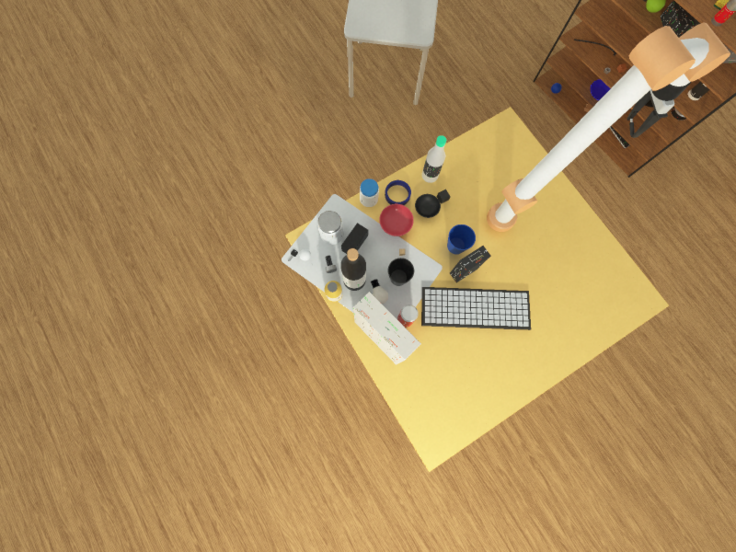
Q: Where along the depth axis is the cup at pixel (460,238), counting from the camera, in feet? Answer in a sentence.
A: I'd estimate 4.8 ft.
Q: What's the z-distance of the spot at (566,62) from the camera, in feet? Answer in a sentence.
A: That's 7.8 ft.
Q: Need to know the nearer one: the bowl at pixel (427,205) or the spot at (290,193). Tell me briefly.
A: The bowl at pixel (427,205), I think.
